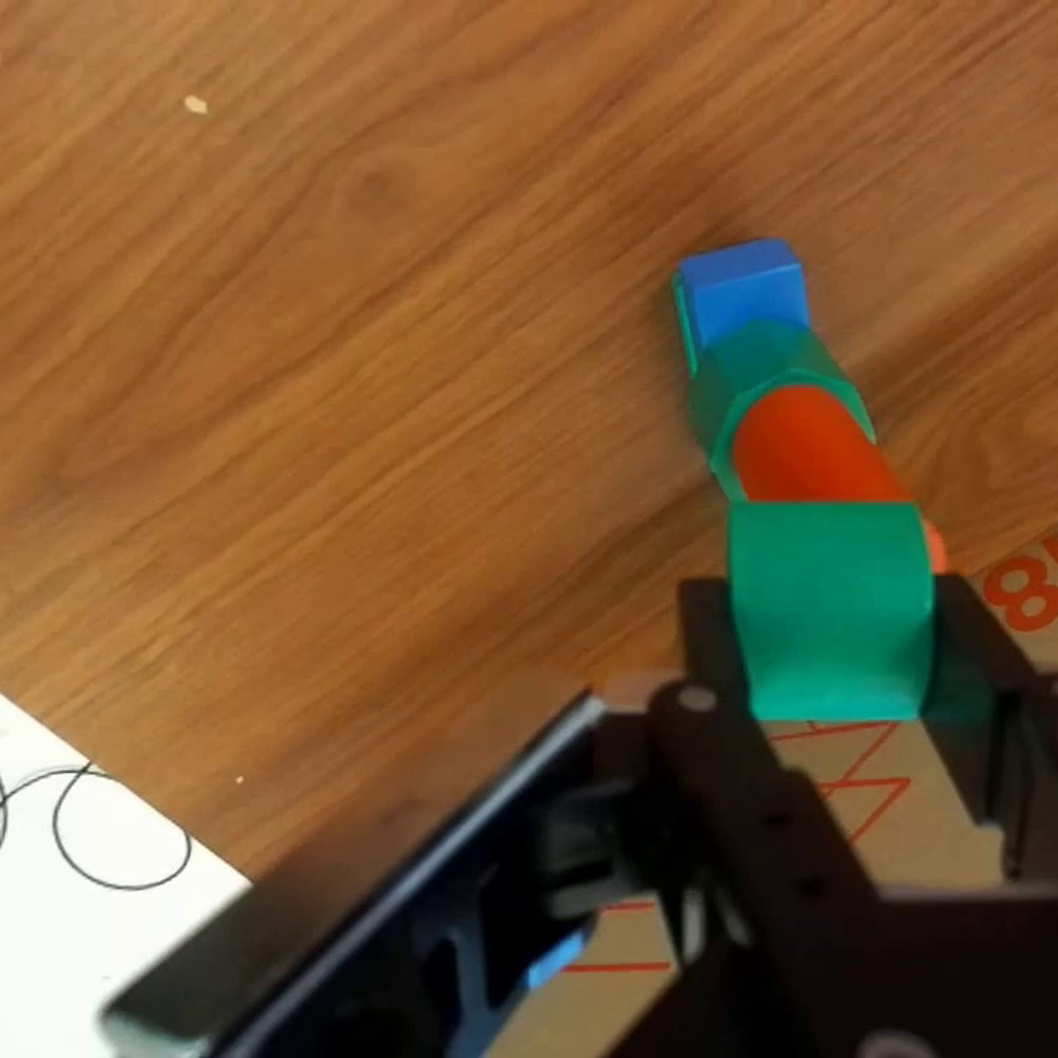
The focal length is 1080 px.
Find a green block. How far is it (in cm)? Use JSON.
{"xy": [826, 560], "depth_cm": 15.6}
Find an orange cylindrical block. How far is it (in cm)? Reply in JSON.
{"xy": [807, 460], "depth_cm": 21.8}
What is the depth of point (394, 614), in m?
0.363
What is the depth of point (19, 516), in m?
0.336
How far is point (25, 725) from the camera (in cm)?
123.9
